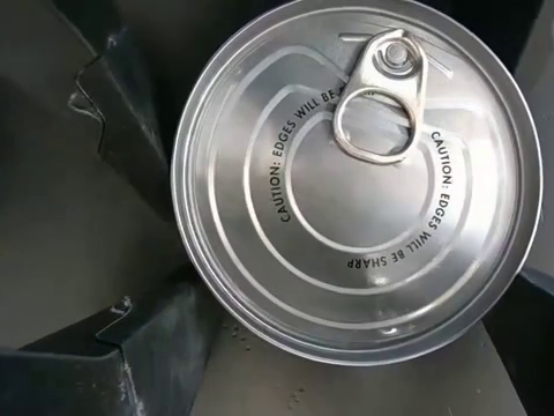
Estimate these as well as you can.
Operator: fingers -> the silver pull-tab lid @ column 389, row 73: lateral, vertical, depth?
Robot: Right by 0.5 centimetres, up by 5.4 centimetres, back by 0.5 centimetres
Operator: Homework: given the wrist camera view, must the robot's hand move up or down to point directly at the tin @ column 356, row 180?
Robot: Up
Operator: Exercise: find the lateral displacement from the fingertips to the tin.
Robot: Left by 0.3 centimetres
